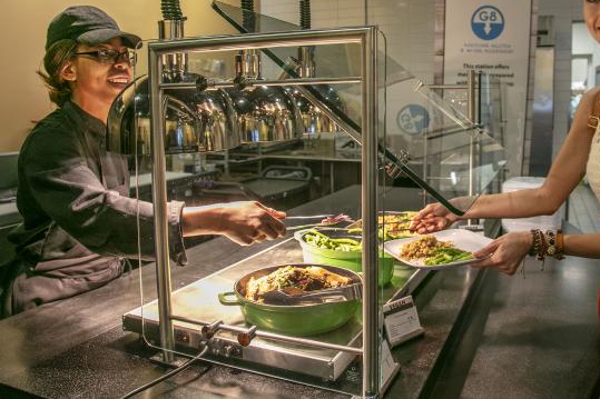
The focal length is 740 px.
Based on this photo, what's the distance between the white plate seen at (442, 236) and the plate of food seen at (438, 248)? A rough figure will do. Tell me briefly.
Estimated: 0.2 meters.
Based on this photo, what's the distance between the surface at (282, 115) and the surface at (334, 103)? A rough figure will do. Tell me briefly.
Estimated: 0.1 meters.
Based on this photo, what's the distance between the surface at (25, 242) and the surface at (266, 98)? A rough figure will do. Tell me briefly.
Estimated: 0.9 meters.
